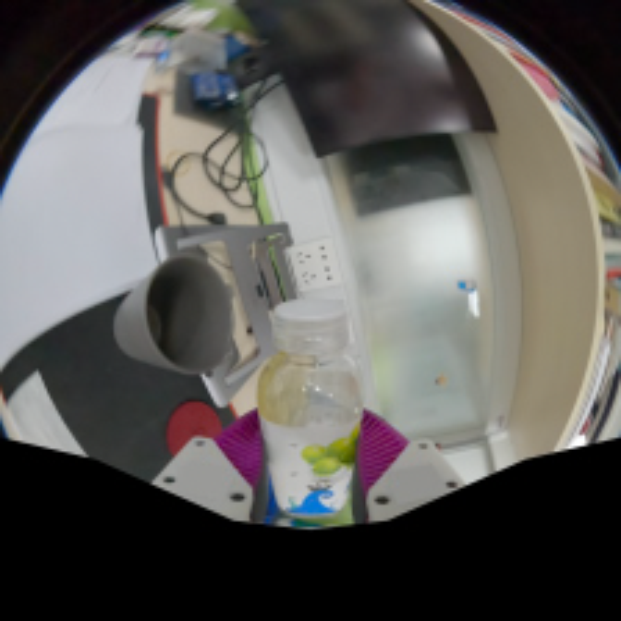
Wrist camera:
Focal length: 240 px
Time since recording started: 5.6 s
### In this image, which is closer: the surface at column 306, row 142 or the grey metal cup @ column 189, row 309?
The grey metal cup @ column 189, row 309

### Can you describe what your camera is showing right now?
My gripper is holding a clear plastic bottle with green fruit on its label over a cluttered desk, with a grey cup, a red disc, black cables and a power socket nearby.

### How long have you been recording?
5.6 seconds

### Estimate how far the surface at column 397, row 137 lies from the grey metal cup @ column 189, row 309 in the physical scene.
Approximately 36.1 cm

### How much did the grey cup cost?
I can't tell the cup's price from a photo.

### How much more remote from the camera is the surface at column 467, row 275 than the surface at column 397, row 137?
Approximately 9.3 cm

